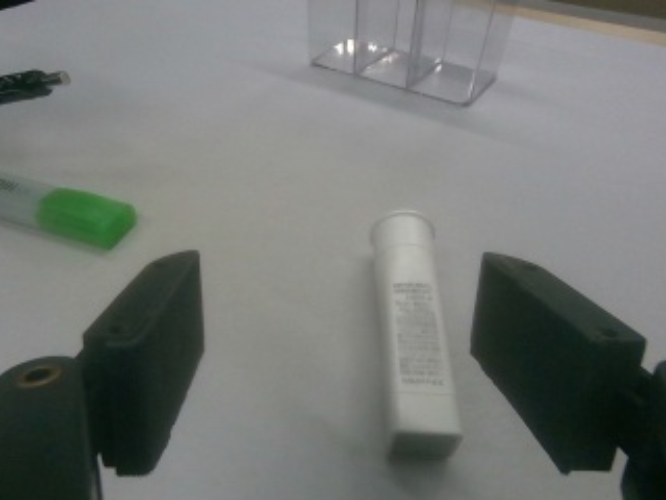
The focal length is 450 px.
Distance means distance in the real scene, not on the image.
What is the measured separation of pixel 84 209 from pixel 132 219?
0.022 metres

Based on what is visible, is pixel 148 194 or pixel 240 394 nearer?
pixel 240 394

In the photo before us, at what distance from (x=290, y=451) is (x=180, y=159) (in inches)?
7.02

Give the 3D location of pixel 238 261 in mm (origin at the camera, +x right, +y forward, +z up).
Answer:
(-43, 199, -5)

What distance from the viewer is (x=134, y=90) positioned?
313mm

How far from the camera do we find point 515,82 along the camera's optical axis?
0.325 meters

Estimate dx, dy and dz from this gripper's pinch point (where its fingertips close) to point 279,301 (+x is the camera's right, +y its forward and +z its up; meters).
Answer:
(-0.022, 0.072, -0.012)

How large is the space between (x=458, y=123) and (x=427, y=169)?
0.179ft

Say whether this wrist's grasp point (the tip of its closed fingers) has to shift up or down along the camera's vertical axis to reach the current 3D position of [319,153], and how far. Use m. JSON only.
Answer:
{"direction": "up", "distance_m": 0.064}

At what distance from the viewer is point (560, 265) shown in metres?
0.202

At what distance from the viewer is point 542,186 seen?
0.792ft

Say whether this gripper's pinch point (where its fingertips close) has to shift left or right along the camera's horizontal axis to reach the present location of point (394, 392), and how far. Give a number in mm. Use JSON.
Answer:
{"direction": "right", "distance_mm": 18}

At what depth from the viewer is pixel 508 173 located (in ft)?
0.817

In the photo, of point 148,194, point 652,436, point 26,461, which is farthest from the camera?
point 148,194

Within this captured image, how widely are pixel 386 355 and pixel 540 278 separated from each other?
6.7 centimetres

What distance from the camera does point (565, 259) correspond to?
205mm

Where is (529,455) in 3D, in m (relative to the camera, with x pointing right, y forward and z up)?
(0.061, 0.145, -0.064)

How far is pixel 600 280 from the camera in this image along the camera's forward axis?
0.645 ft

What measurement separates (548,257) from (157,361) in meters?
0.183

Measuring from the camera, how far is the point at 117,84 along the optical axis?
319 millimetres

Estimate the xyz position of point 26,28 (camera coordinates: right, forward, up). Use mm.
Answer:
(-287, 397, 208)

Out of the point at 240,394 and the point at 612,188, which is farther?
the point at 612,188

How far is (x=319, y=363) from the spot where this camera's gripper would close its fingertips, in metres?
0.062

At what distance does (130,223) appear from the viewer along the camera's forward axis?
0.210m

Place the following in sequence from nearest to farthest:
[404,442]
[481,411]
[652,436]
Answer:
[652,436], [404,442], [481,411]

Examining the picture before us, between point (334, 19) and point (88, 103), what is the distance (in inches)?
7.06
